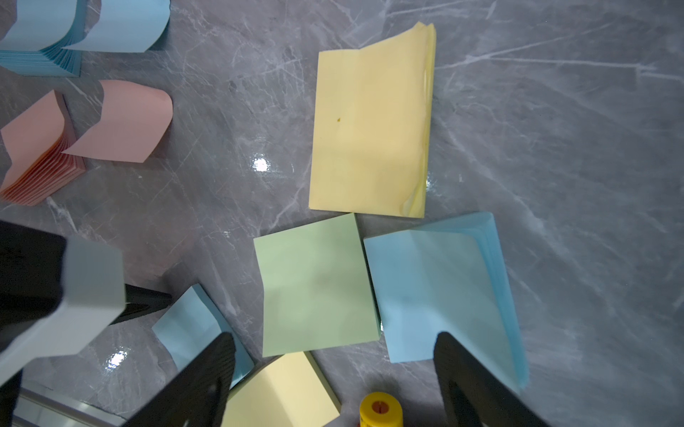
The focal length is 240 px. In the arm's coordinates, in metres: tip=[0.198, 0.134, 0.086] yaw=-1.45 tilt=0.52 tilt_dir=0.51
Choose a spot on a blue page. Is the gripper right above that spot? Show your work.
Blue page: at (193, 322)
Where the gripper would land: (356, 292)
Error right in the image ≈ -0.131 m
Error up in the image ≈ -0.033 m
Image right, in the arm's axes = (cos(yaw), sin(yaw)) = (cos(-1.45), sin(-1.45)) = (0.121, -0.993)
Image up, in the arm's axes = (-sin(yaw), cos(yaw)) = (0.993, 0.121)
Move = error right × image right + error up × image up = -0.131 × (0.121, -0.993) + (-0.033) × (0.993, 0.121) = (-0.049, 0.126) m
Goal = tip + move = (0.198, 0.134) + (-0.049, 0.126) = (0.149, 0.260) m
Distance to move = √((-0.049)² + 0.126²) = 0.135 m
Lined up (within 0.02 m)? 0.135 ≥ 0.02, so no
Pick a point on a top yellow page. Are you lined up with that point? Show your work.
Top yellow page: at (374, 86)
Where the gripper would land: (356, 292)
Error right in the image ≈ 0.011 m
Error up in the image ≈ 0.125 m
Image right, in the arm's axes = (cos(yaw), sin(yaw)) = (cos(-1.45), sin(-1.45)) = (0.121, -0.993)
Image up, in the arm's axes = (-sin(yaw), cos(yaw)) = (0.993, 0.121)
Move = error right × image right + error up × image up = 0.011 × (0.121, -0.993) + 0.125 × (0.993, 0.121) = (0.125, 0.004) m
Goal = tip + move = (0.198, 0.134) + (0.125, 0.004) = (0.323, 0.138) m
Distance to move = √(0.125² + 0.004²) = 0.125 m
Lined up (within 0.02 m)? 0.125 ≥ 0.02, so no
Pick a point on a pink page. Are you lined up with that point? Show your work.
Pink page: at (124, 137)
Where the gripper would land: (356, 292)
Error right in the image ≈ -0.205 m
Error up in the image ≈ 0.110 m
Image right, in the arm's axes = (cos(yaw), sin(yaw)) = (cos(-1.45), sin(-1.45)) = (0.121, -0.993)
Image up, in the arm's axes = (-sin(yaw), cos(yaw)) = (0.993, 0.121)
Move = error right × image right + error up × image up = -0.205 × (0.121, -0.993) + 0.110 × (0.993, 0.121) = (0.084, 0.217) m
Goal = tip + move = (0.198, 0.134) + (0.084, 0.217) = (0.282, 0.351) m
Distance to move = √(0.084² + 0.217²) = 0.233 m
Lined up (within 0.02 m)? 0.233 ≥ 0.02, so no
